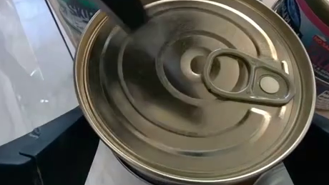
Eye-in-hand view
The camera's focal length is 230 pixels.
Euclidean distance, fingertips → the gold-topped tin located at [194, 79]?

34 mm.

